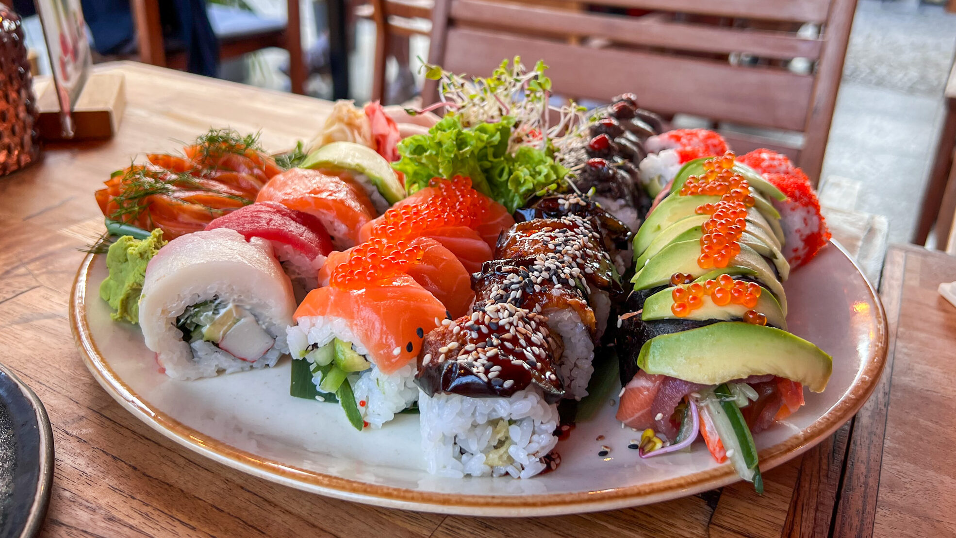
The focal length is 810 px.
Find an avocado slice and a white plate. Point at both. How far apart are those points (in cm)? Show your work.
Avocado slice: pixel (735, 354), depth ≈ 27.1 cm
White plate: pixel (391, 451), depth ≈ 29.3 cm
Difference in the image plane ≈ 12.3 cm
Depth difference = 29.3 - 27.1 = 2.2 cm
Distance = sqrt(difference in the image plane^2 + depth difference^2) = sqrt(12.3^2 + 2.2^2) = 12.5 cm
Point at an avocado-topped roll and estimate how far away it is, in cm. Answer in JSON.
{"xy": [712, 319], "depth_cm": 28.7}
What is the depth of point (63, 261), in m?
0.408
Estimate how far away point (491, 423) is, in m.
0.282
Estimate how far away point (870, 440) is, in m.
0.304
